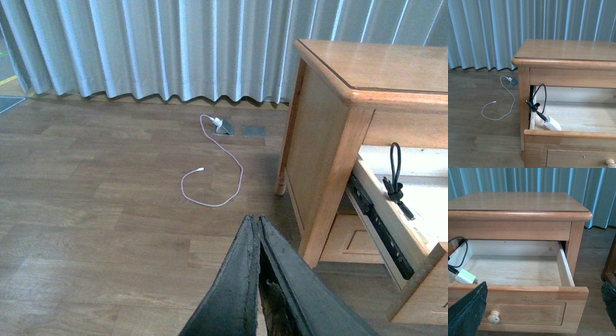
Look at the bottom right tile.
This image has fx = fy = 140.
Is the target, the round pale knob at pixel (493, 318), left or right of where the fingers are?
Left, no doubt.
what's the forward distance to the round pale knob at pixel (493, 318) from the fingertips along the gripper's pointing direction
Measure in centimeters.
I'd say 9.9 centimeters.
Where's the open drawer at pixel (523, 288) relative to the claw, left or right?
Pretty sure it's left.
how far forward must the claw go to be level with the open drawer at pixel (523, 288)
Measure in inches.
Approximately 4.6 inches.
